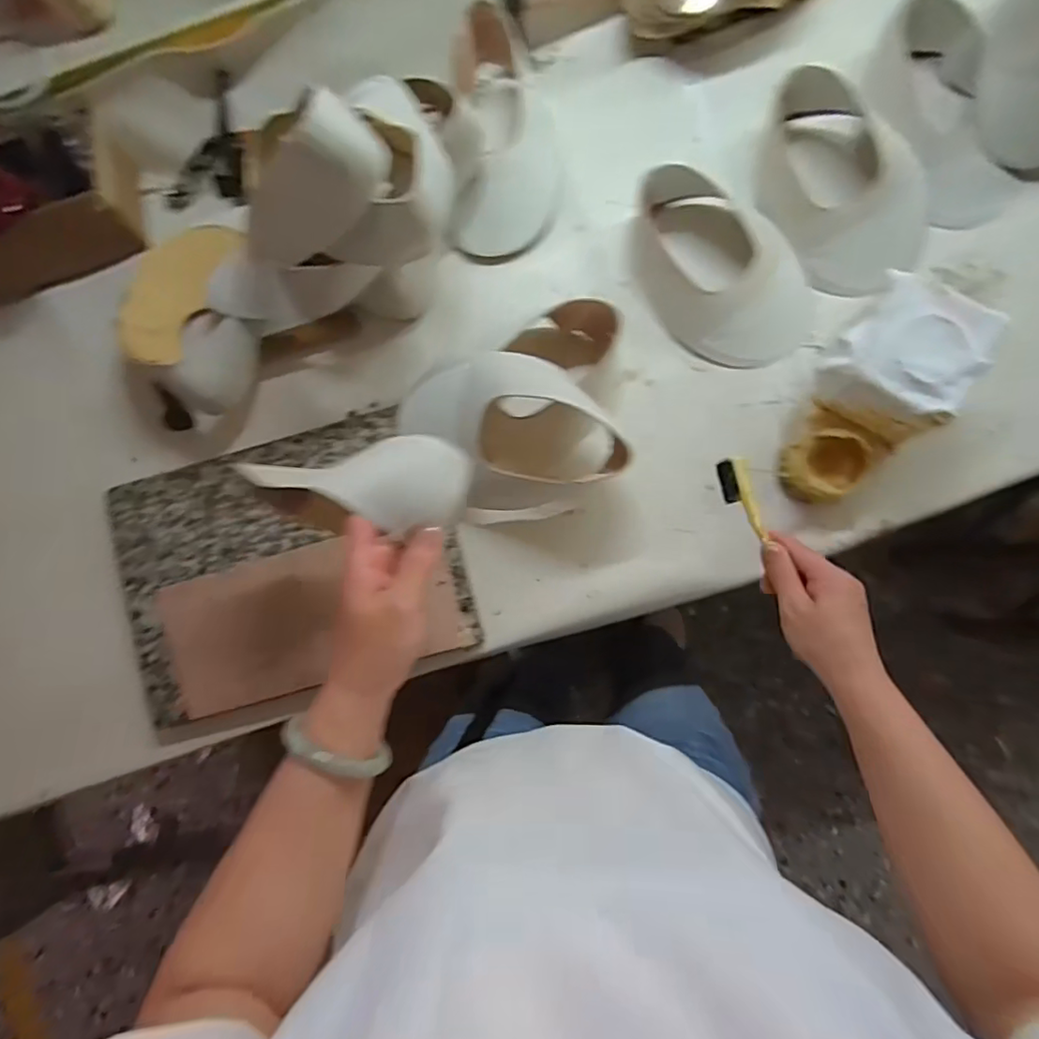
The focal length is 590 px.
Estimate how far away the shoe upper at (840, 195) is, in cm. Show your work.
Edge pixels: (831, 68), (833, 295)
Physical size ≈ 24.7 cm
Size in the image = √((833 - 831)² + (295 - 68)²) = 227 px
Depth = focal length × physical size / size in the image = 590 × 24.7 / 227 = 64.2 cm
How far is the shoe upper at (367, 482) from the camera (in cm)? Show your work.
Edge pixels: (257, 488), (463, 451)
Physical size ≈ 14.4 cm
Size in the image = √((463 - 257)² + (488 - 451)²) = 209 px
Depth = focal length × physical size / size in the image = 590 × 14.4 / 209 = 40.7 cm
